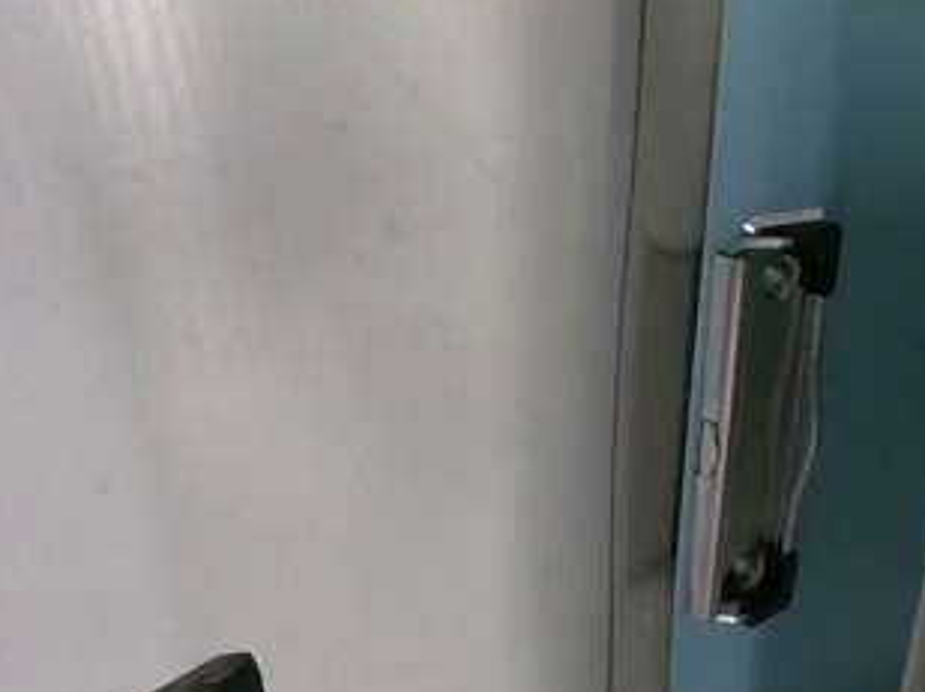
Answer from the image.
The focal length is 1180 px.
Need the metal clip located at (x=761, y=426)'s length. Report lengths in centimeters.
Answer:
9.6 centimeters
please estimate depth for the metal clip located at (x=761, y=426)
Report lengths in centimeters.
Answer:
25.9 centimeters
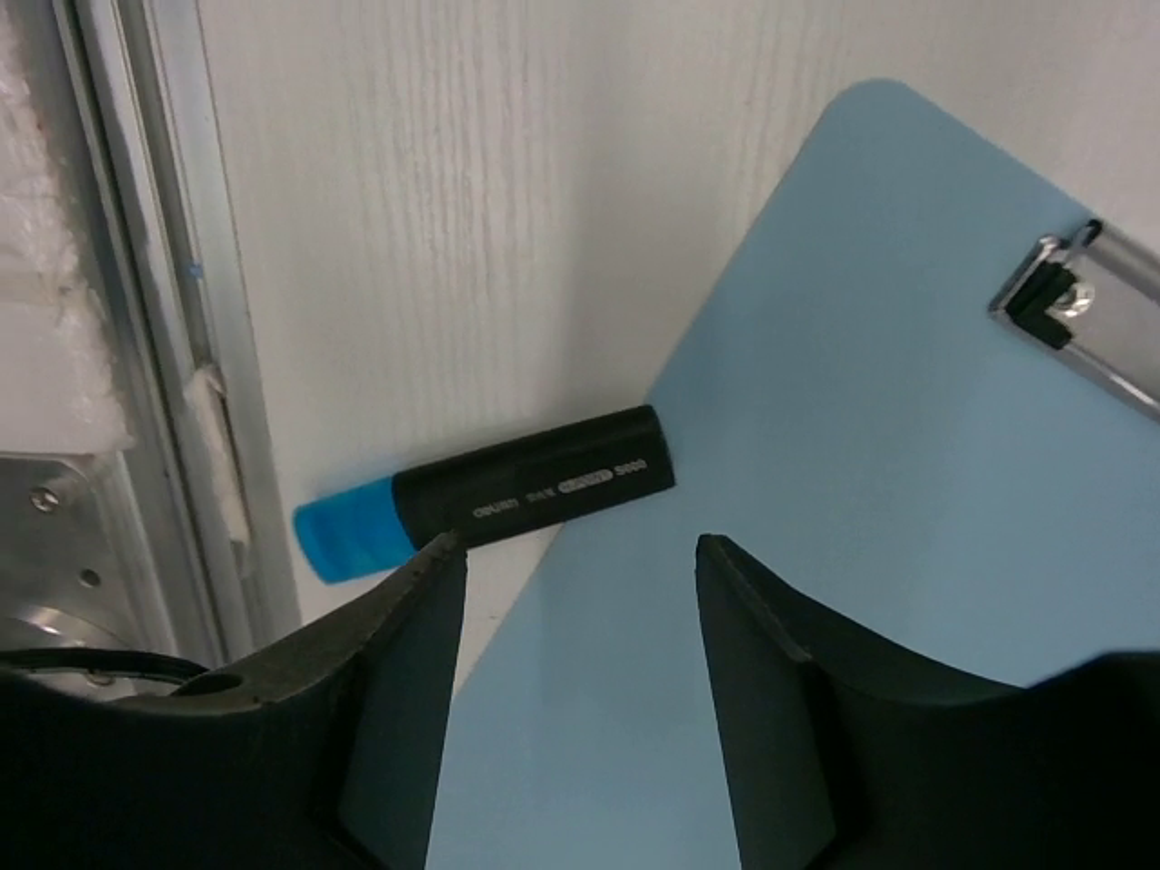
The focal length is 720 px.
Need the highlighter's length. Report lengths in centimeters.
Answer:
10.4 centimeters
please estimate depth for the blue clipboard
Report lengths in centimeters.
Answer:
18.8 centimeters
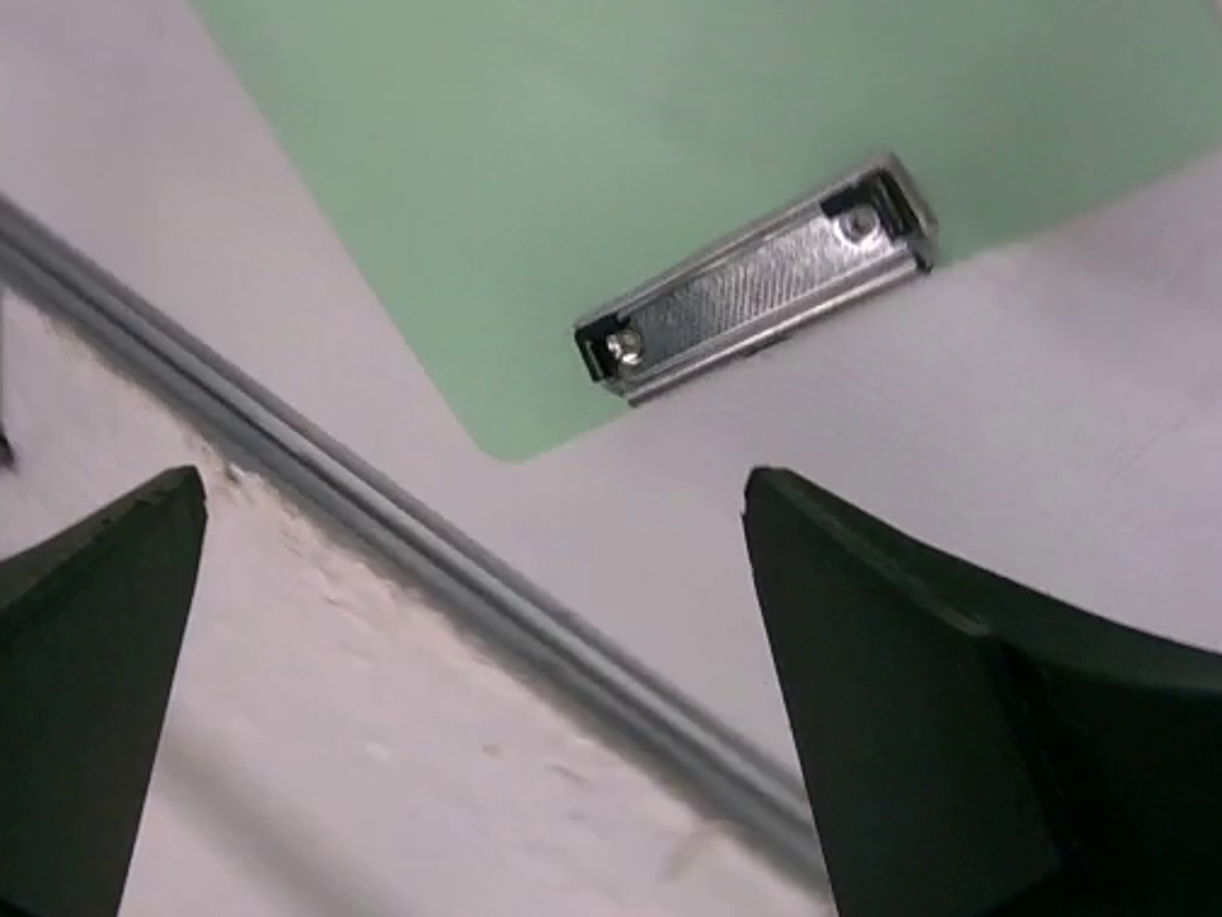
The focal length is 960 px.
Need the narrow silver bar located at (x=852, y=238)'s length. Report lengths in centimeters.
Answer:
10.0 centimeters
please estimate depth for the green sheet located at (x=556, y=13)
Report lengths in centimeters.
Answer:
24.7 centimeters
